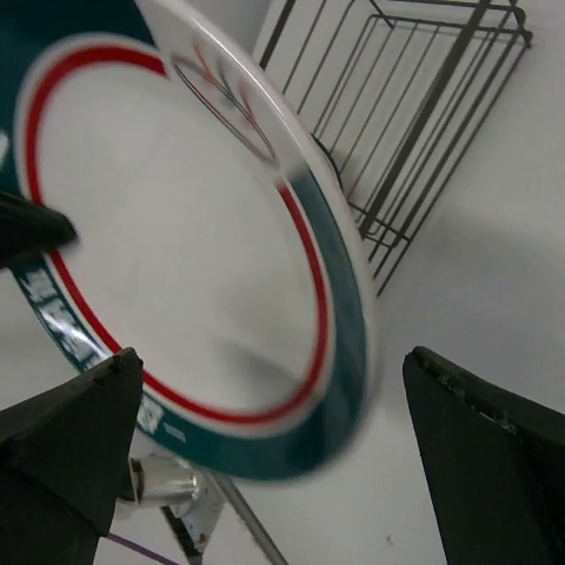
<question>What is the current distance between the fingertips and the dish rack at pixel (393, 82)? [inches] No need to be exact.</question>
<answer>My estimate: 16 inches.</answer>
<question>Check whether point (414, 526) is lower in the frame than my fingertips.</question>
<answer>Yes.</answer>
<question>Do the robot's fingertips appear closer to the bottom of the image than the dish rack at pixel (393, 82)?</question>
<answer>Yes.</answer>
